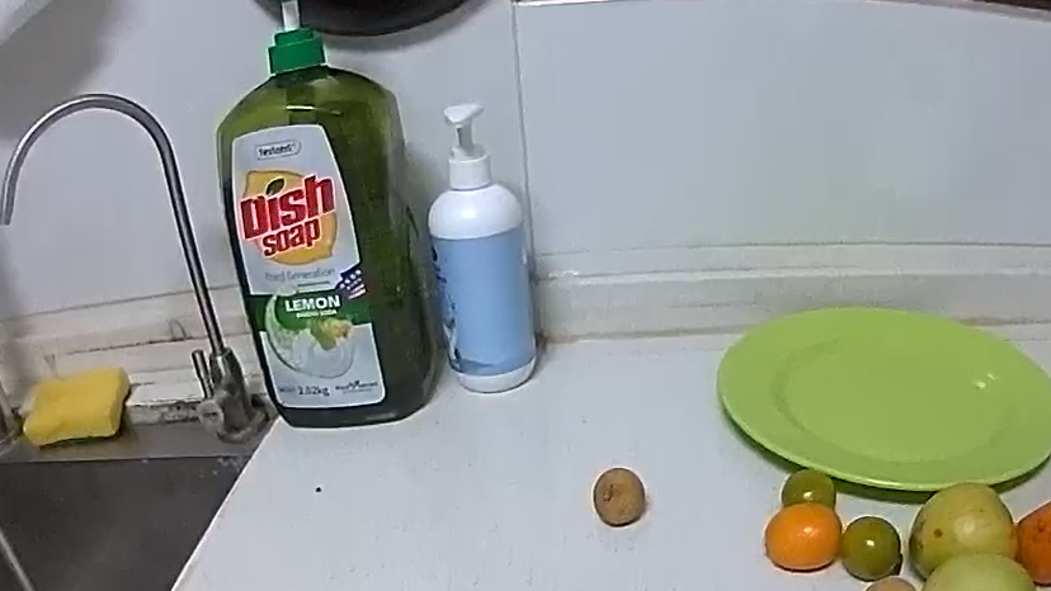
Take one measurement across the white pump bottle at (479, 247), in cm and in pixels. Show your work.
Actual size: about 5.8 cm
Opposite edges: (435, 254), (526, 240)
Apparent size = sqrt((526 - 435)^2 + (254 - 240)^2) = 92 px
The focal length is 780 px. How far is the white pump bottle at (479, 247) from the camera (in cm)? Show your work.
Depth = focal length * actual size / apparent size = 780 * 5.8 / 92 = 49.2 cm
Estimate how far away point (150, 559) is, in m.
0.544
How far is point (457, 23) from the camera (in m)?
0.476
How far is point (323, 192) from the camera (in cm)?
40.7
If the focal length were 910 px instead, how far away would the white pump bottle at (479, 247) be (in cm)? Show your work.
Depth = focal length * actual size / apparent size = 910 * 5.8 / 92 = 57.4 cm
